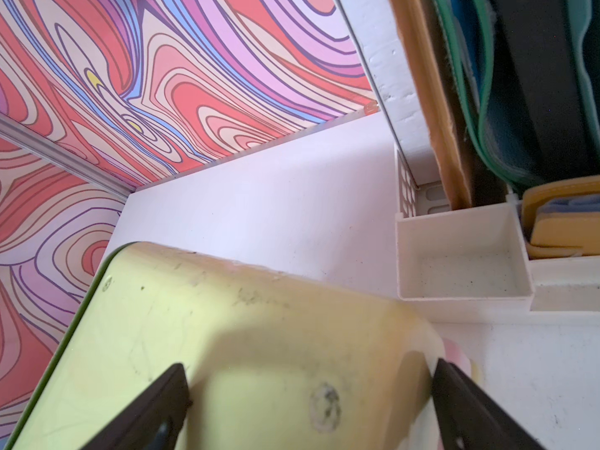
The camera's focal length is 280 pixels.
### Estimate how far from the lens the surface at (403, 160) is.
About 28 cm from the camera.

### Which sits further from the lens, the surface at (464, 217) or the surface at (162, 104)?
That's the surface at (162, 104).

### Could you check which is nearer to the camera, the surface at (235, 184) or the surface at (108, 199)?
I'd say the surface at (235, 184).

### Could you estimate how far the surface at (5, 337) is from the camera?
Estimated at 65 cm.

### Tell me the distance between the camera and the surface at (39, 40).
48 cm or so.

### Based on this photo, what's the distance between the surface at (464, 217) and the surface at (403, 160)?
Looks like 9 cm.

### Using depth, how far is the surface at (162, 104) from the surface at (39, 40)?
approx 19 cm

### Estimate, in the real 3D scene, the distance from the surface at (108, 199) to the surface at (235, 184).
approx 51 cm

